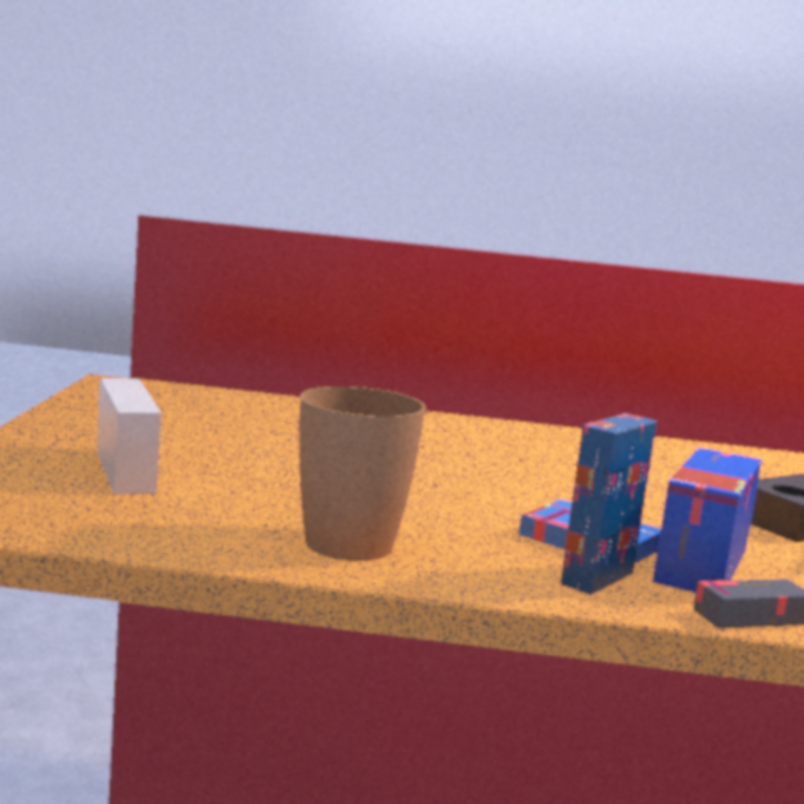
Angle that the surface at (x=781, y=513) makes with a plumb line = 0°
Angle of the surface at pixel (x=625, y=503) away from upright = 0°
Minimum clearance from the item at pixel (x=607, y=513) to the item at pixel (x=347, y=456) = 5 inches
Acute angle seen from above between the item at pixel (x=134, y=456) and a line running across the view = 69°
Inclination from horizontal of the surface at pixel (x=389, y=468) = 85°
